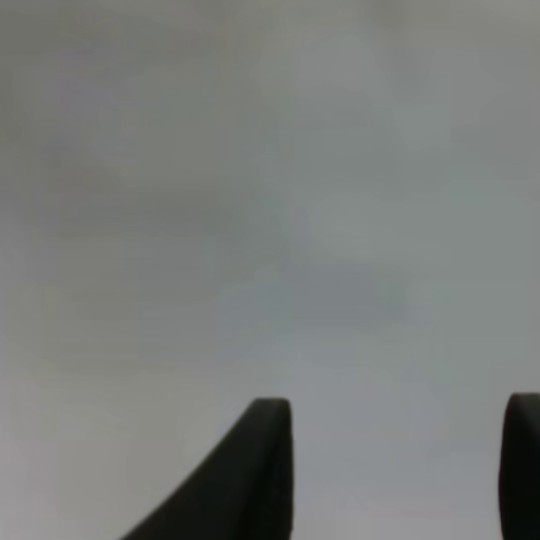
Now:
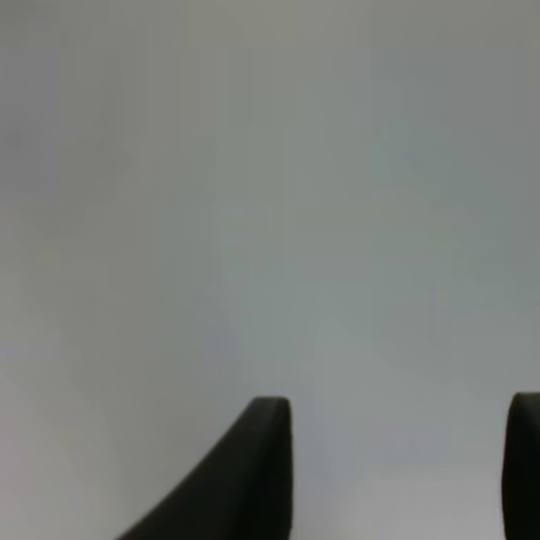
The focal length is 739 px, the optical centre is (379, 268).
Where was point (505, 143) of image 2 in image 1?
[506, 369]
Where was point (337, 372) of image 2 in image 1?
out of view
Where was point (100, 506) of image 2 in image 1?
out of view
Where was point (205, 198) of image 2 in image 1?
[122, 493]
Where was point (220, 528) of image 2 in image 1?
on the gripper
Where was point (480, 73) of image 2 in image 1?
[445, 276]
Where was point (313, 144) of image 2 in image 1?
[236, 408]
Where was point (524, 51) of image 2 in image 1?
[505, 233]
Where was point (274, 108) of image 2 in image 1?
[174, 369]
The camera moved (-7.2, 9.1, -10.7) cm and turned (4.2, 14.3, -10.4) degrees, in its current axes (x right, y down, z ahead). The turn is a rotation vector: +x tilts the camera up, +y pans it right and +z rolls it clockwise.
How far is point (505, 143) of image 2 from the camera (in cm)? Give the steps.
In image 1: (506, 369)
Lens distortion: small
Without the rotation = (506, 369) rotated by (-4.2, -14.3, 10.4) degrees = (296, 428)
Parallax in y = 428 - 143 = 285 px
Pixels from centre = 428 - 268 = 160 px
Depth = (focal length * move down - pixels from centre * move ahead) / parallax = (739 * 9.1 - 160 * (-10.7)) / 285 = (6724.9 - (-1712)) / 285 = 8436.9 / 285 = 29.6 cm
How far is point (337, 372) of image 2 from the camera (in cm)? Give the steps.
In image 1: out of view, so can't triangulate
Depth: about 30.8 cm
